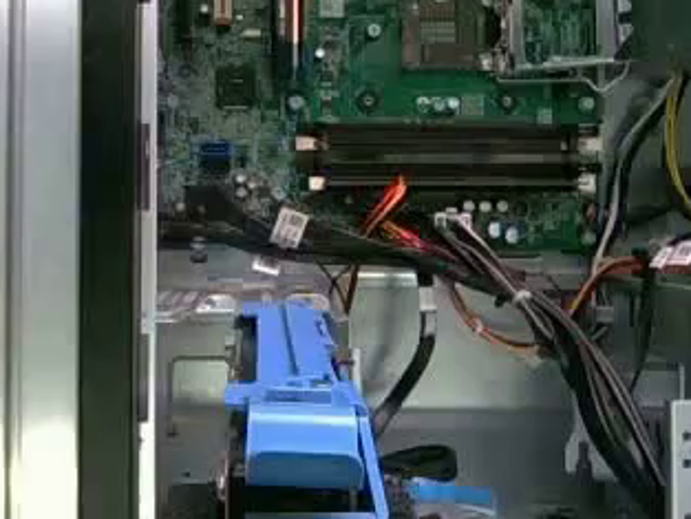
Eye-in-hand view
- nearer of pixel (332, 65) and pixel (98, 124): Pixel (98, 124)
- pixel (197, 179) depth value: 46.0 cm
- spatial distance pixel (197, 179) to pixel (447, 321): 15.8 cm
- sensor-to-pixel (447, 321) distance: 49.9 cm
